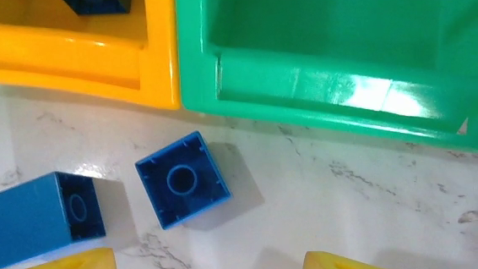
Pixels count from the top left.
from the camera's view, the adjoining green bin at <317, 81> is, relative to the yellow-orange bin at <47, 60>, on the right.
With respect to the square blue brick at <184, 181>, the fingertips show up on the right side of the frame.
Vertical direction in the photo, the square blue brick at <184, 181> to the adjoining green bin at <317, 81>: up.
